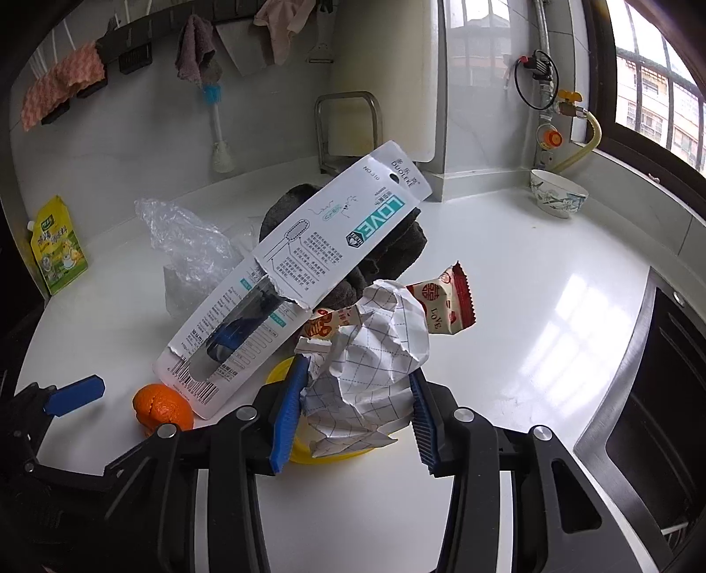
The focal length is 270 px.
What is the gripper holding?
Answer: Crumpled grid-lined paper
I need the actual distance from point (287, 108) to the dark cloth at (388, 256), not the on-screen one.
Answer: Close to 41.1 centimeters.
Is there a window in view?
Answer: Yes, on the right
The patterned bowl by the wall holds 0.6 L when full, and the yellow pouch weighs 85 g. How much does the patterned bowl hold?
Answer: 0.6 L
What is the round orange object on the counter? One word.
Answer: Orange
